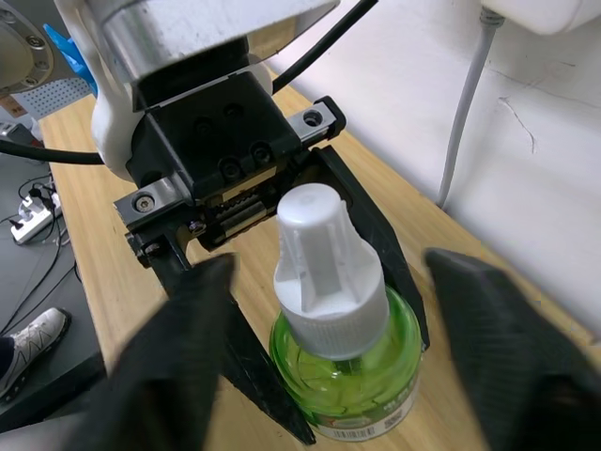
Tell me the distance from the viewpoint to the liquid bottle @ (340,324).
~3.4 in
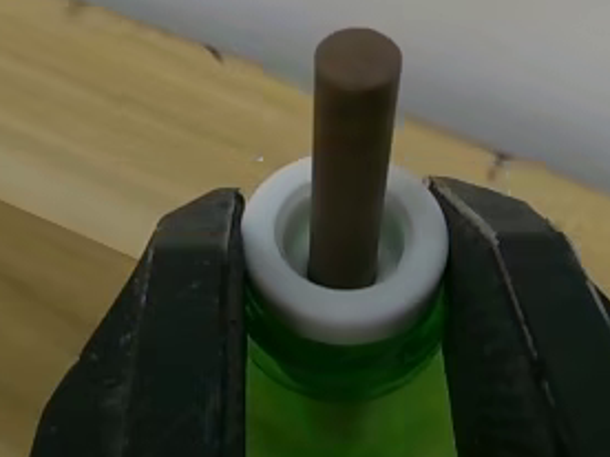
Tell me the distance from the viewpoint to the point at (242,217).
~3.5 in
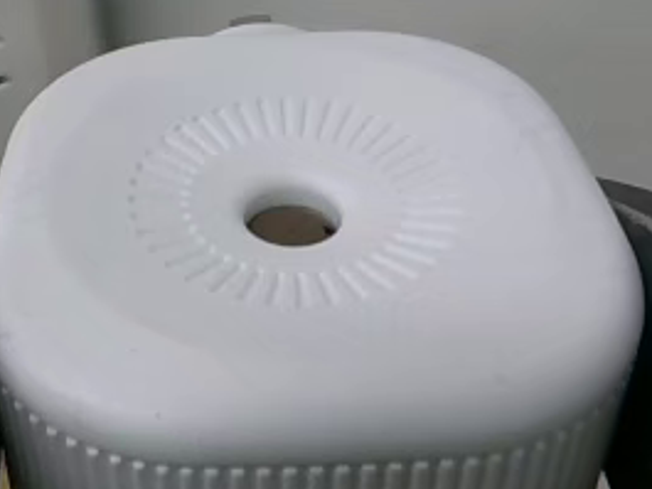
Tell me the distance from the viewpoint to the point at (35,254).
~3.0 in
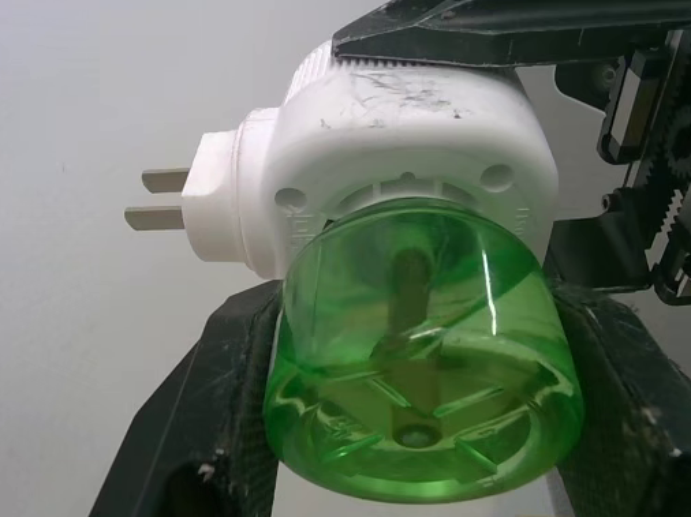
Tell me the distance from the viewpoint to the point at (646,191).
~4.7 in
